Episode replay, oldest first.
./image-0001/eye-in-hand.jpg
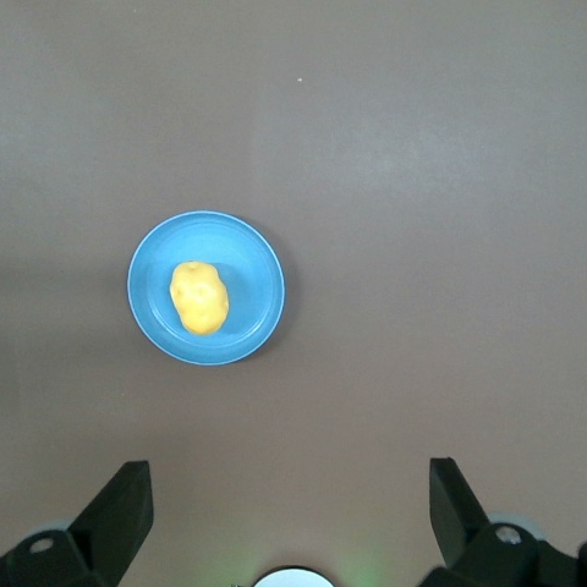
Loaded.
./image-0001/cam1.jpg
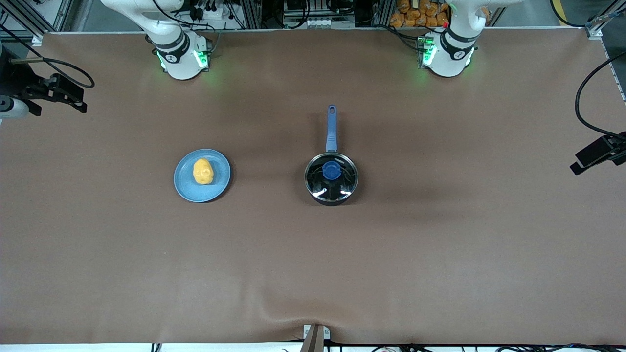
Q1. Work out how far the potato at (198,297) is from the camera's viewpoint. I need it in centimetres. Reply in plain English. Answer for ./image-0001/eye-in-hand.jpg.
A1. The distance from the camera to the potato at (198,297) is 56.1 centimeters.

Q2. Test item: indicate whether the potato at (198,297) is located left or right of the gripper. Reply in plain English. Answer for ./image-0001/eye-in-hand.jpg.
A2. Relative to my fingers, the potato at (198,297) is on my left.

